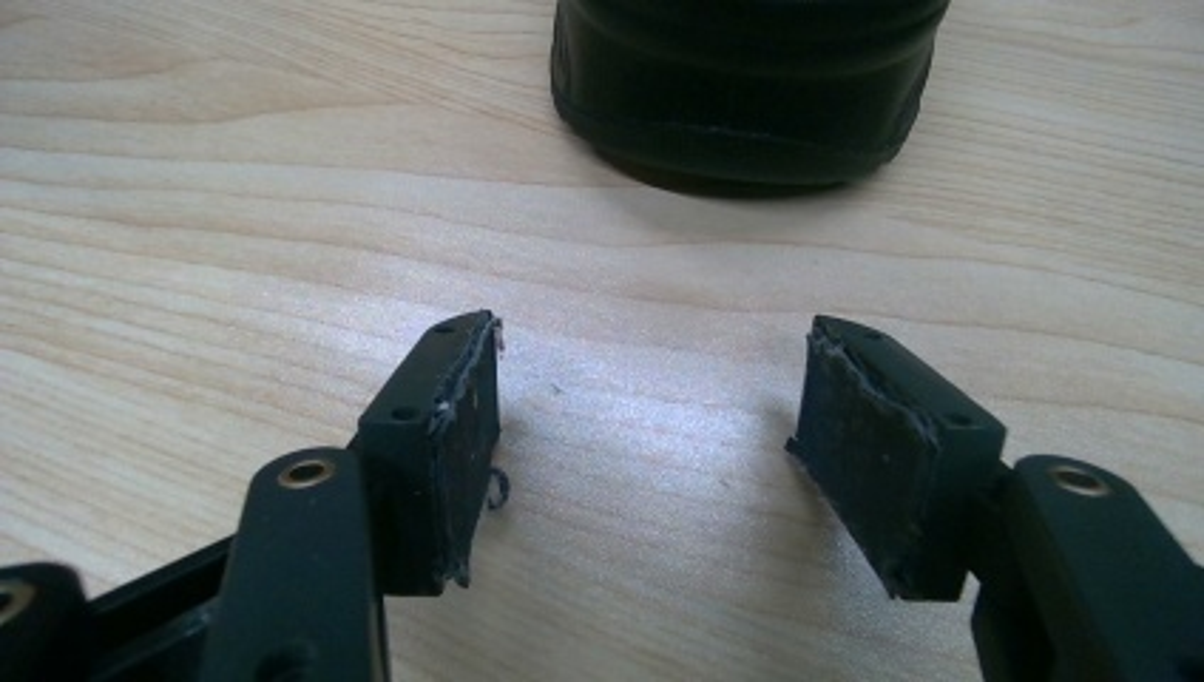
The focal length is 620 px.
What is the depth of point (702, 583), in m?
0.098
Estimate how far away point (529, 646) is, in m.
0.093
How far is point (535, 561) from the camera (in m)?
0.099
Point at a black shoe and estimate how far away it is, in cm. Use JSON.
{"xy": [745, 92], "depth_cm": 11.6}
